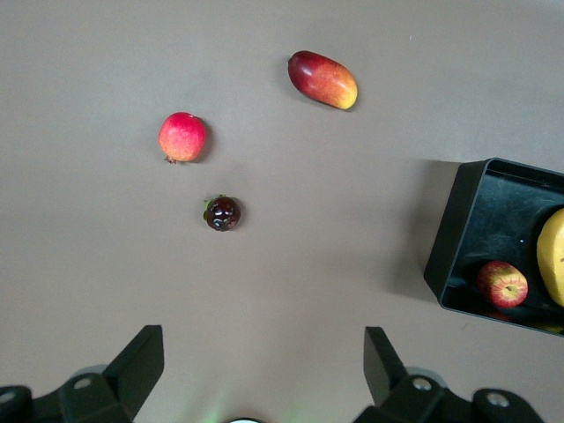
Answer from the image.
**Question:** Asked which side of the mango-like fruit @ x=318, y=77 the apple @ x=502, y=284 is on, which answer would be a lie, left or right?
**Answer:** left

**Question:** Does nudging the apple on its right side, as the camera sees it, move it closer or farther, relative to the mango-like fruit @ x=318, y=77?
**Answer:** closer

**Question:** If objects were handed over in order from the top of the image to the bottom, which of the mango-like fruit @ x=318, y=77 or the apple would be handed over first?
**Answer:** the mango-like fruit

